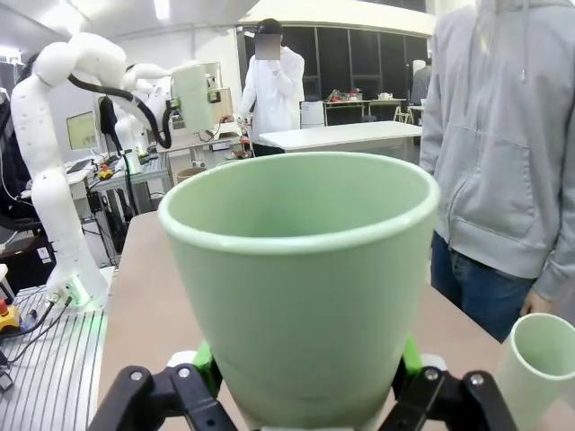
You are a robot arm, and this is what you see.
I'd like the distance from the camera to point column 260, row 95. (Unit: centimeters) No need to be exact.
Point column 260, row 95 sits about 224 centimeters away.
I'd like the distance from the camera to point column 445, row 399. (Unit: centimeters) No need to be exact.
Point column 445, row 399 sits about 8 centimeters away.
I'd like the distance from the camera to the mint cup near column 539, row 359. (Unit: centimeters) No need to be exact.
The mint cup near column 539, row 359 sits about 24 centimeters away.
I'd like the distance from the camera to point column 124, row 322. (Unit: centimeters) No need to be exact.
Point column 124, row 322 sits about 53 centimeters away.
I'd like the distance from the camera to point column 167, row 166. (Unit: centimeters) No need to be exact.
Point column 167, row 166 sits about 233 centimeters away.
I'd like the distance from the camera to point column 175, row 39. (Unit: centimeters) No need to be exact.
Point column 175, row 39 sits about 512 centimeters away.
